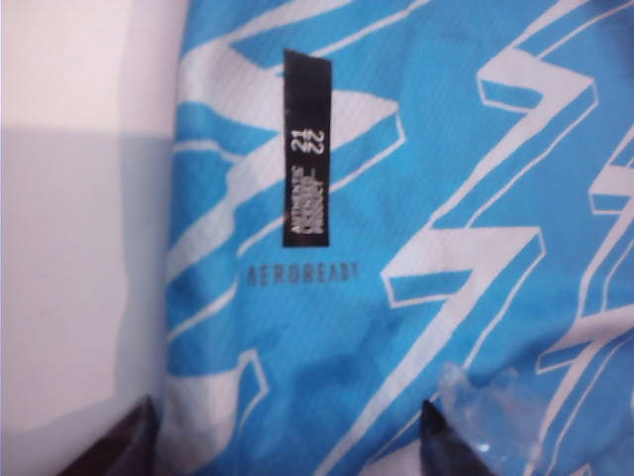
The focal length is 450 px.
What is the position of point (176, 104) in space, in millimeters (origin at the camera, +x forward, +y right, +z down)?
(102, -34, -30)

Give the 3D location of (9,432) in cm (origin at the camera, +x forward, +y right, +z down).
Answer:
(8.8, -6.2, 3.8)

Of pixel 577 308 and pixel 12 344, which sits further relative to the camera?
pixel 577 308

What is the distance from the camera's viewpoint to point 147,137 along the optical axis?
100 millimetres

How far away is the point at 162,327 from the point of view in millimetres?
104

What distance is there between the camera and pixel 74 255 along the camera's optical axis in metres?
0.09

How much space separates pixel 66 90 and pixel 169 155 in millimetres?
23

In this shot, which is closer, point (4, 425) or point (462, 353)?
point (4, 425)

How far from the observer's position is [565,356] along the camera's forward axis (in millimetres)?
198

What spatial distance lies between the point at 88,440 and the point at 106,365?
0.02 m

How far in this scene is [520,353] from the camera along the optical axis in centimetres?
17.6

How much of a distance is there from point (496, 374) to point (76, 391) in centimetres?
14.1

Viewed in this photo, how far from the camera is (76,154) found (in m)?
0.09

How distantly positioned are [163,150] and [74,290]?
3.5 centimetres

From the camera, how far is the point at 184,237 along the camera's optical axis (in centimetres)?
10.1

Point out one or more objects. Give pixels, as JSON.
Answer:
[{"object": "black size label", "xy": [304, 149]}]

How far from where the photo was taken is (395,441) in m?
0.14
